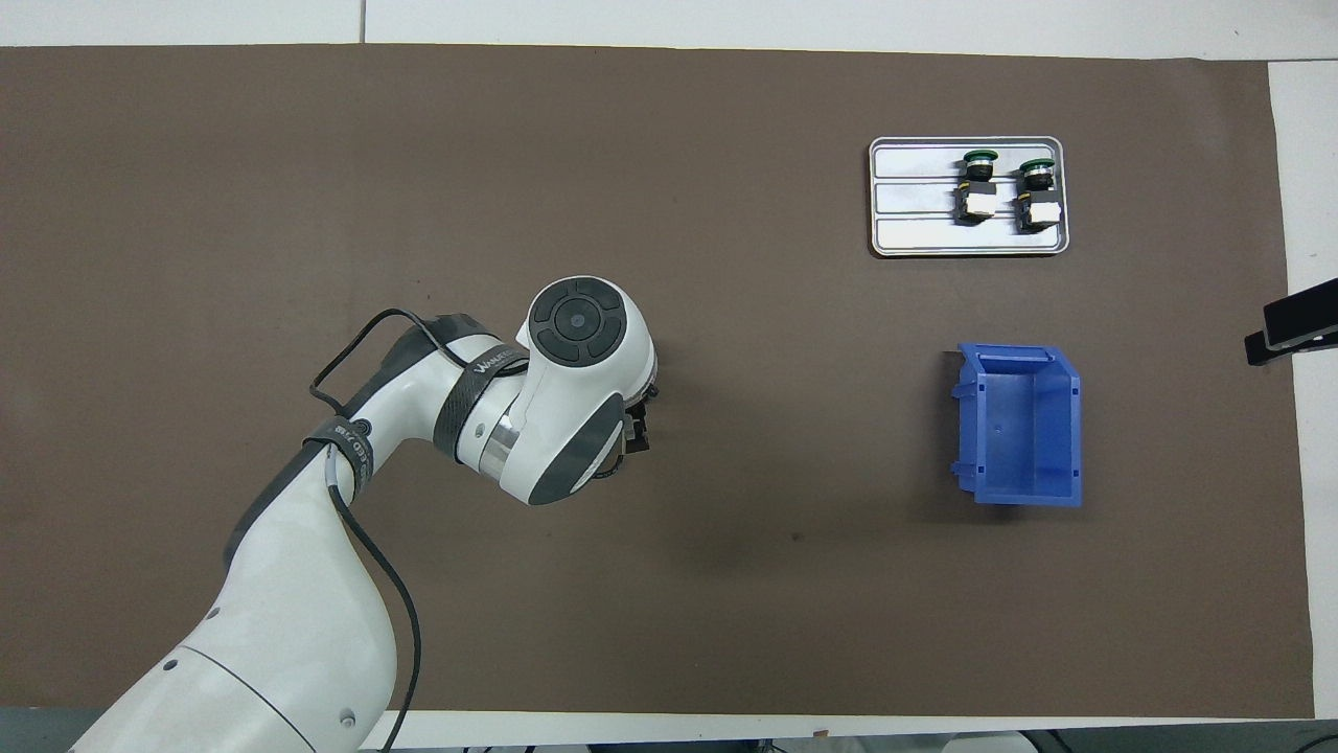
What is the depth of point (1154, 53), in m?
0.891
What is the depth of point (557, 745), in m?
0.817
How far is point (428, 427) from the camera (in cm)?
54.1
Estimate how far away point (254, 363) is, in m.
0.848
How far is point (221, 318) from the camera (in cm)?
85.1
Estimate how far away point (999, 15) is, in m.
0.893
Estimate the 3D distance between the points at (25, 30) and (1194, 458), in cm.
151.5
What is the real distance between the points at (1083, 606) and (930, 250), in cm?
45.4
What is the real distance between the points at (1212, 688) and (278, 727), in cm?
95.8
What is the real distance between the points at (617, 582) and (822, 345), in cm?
36.8
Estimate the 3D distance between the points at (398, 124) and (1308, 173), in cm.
112.1
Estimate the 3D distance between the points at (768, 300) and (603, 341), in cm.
40.2
